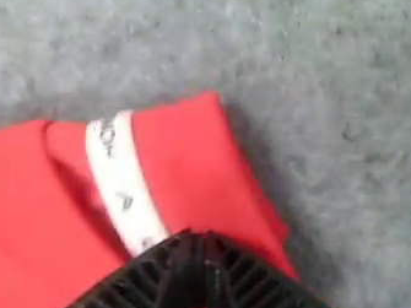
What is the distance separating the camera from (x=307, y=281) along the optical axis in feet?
0.472

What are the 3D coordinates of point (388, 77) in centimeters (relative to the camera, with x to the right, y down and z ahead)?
(4.3, -1.8, 13.0)

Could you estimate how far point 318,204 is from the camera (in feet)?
0.456

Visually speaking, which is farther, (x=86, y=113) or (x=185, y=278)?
(x=86, y=113)

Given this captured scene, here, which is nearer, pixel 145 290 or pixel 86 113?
pixel 145 290

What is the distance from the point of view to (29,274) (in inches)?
5.57

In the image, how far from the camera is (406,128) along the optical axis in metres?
0.132

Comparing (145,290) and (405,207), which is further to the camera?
(405,207)

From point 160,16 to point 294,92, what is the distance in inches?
1.44

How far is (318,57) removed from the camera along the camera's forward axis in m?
0.131

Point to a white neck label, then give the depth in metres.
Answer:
[124, 198], 0.132 metres

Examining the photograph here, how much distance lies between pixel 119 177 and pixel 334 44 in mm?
59

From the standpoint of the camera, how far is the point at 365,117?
133mm

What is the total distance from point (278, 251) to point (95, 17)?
2.78 inches

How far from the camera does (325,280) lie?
0.470ft

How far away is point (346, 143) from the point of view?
0.442ft

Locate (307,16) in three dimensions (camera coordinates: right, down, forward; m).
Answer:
(0.024, -0.032, 0.129)

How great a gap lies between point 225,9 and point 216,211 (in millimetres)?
47
